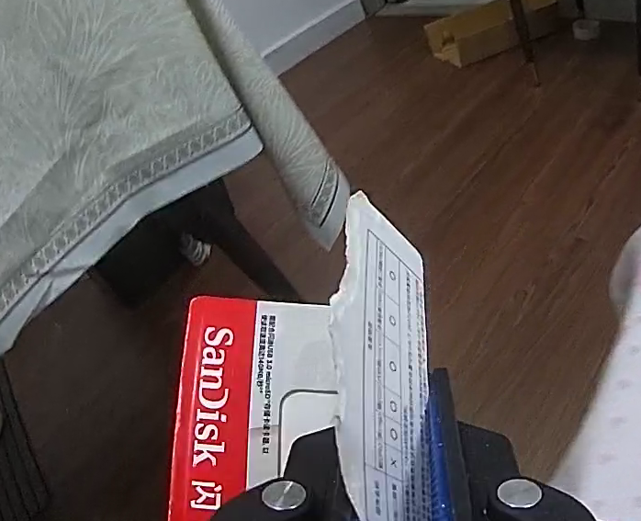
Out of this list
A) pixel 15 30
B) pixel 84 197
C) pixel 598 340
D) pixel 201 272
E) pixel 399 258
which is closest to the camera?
pixel 399 258

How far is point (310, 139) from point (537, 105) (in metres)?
0.891

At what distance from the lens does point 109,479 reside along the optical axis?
0.905 m

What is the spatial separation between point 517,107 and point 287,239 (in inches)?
25.35

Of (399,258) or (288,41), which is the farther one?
(288,41)

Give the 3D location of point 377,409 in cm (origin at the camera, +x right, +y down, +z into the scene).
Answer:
(1.0, 2.6, 9.5)

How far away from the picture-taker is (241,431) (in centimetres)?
12.7

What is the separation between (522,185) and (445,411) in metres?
1.051

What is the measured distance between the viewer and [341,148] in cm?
143.8

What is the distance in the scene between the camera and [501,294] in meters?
0.881

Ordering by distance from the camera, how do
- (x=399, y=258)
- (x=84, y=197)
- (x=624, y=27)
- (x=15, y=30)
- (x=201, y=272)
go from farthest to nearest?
(x=624, y=27), (x=201, y=272), (x=84, y=197), (x=15, y=30), (x=399, y=258)

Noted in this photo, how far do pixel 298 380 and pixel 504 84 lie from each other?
142.8 centimetres

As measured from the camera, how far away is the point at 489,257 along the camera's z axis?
3.134 ft

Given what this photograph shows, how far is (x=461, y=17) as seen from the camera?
1615 mm

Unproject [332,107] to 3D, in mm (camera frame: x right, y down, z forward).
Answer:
(32, -459, 1654)

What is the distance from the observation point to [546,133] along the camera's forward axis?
3.797 feet

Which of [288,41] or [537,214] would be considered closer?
[537,214]

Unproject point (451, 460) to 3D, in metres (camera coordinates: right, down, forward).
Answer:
(0.021, 0.033, 0.088)

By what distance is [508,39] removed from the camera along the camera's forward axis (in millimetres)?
1519

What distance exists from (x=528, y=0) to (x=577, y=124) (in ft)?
1.967

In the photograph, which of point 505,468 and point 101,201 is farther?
point 101,201

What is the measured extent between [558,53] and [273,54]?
1.068m

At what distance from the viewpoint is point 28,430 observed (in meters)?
1.086
